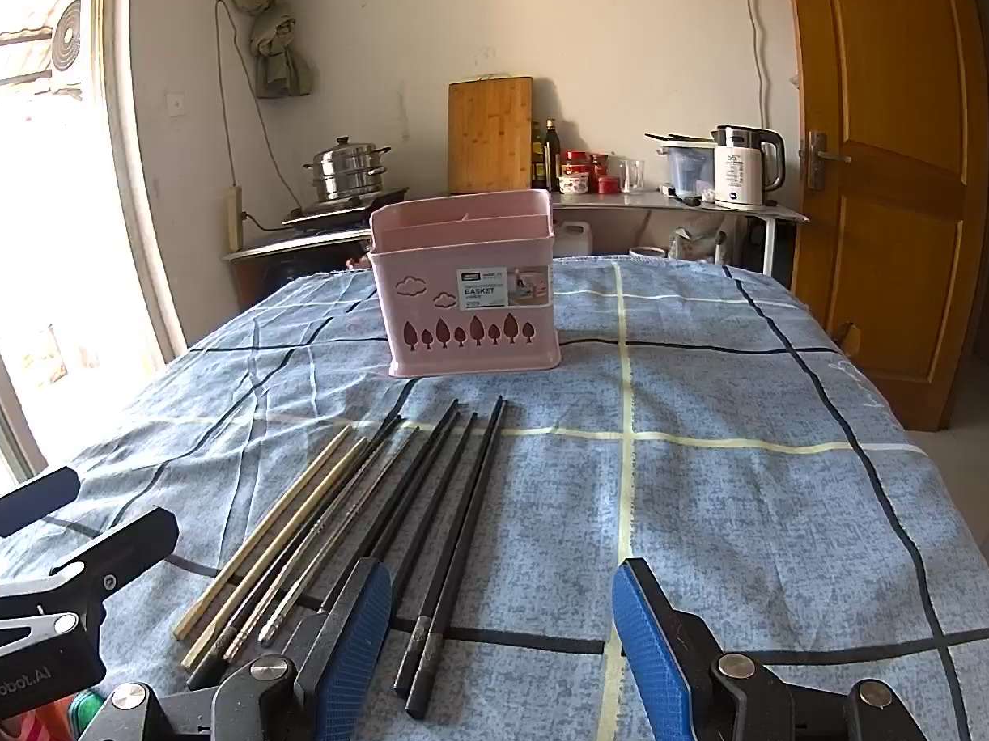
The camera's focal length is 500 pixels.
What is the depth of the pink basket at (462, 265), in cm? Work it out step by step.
Physical size ≈ 13.8 cm
Edges: (377, 289), (550, 278)
Size in the image = sqrt((550 - 377)^2 + (289 - 278)^2) = 173 px
Distance from the camera = focal length * physical size / size in the image = 500 * 13.8 / 173 = 39.9 cm
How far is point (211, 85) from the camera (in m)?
1.16
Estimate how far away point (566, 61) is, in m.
1.33
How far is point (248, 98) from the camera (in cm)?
133.5
